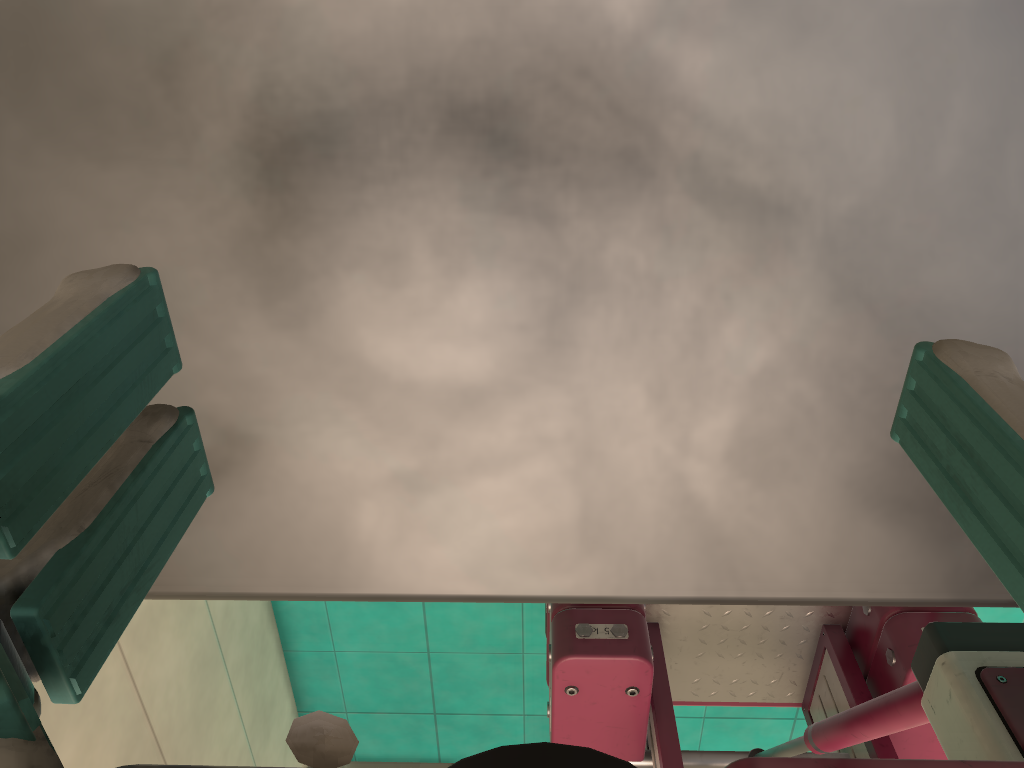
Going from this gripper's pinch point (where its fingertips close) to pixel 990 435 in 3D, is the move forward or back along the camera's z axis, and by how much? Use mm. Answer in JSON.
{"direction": "back", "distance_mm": 27}

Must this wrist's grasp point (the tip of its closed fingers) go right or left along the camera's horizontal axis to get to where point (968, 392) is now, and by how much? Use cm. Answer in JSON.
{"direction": "right", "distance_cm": 6.1}

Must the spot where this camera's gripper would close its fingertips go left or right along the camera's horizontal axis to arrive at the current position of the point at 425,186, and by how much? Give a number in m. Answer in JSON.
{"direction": "left", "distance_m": 0.023}

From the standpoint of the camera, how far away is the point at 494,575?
0.735ft

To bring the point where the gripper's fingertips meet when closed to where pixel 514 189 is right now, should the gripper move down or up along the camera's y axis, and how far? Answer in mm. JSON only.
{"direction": "up", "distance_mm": 42}

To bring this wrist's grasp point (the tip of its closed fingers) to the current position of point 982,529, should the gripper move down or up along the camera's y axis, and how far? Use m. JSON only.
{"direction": "down", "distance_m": 0.020}

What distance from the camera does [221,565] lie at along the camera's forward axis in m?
0.225

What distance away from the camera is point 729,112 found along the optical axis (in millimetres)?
158

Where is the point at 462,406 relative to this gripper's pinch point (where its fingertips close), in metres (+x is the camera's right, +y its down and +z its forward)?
(-0.017, 0.005, 0.063)

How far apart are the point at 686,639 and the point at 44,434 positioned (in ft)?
3.646

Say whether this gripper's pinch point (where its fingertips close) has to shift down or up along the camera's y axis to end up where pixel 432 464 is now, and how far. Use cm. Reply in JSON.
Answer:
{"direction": "down", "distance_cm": 2.1}

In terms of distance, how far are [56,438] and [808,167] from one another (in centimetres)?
14.6

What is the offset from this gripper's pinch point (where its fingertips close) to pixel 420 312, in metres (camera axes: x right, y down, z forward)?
(-0.026, -0.017, 0.050)

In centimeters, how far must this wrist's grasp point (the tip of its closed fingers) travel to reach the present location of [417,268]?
5.8

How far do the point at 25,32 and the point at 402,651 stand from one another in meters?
1.454

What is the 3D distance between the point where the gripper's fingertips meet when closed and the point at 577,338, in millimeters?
54

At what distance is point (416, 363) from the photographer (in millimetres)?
190

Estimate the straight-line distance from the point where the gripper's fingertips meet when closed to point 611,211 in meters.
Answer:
0.055

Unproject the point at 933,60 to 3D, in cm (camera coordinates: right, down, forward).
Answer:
(8.2, -6.3, 15.2)

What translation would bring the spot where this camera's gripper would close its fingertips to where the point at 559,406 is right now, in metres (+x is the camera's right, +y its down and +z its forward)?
(0.007, 0.005, 0.062)
